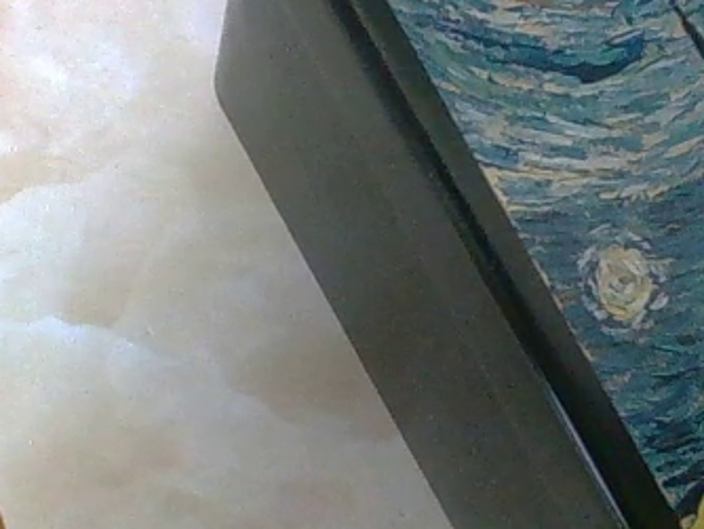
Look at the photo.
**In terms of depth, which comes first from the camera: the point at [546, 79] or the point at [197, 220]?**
the point at [546, 79]

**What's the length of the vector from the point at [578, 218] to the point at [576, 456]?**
1.0 inches

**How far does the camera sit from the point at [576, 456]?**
3.5 inches

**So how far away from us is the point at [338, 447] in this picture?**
6.5 inches

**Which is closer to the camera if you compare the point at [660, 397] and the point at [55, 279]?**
the point at [660, 397]

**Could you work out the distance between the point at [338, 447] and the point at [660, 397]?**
3.5 inches

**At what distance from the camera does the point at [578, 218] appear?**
3.6 inches

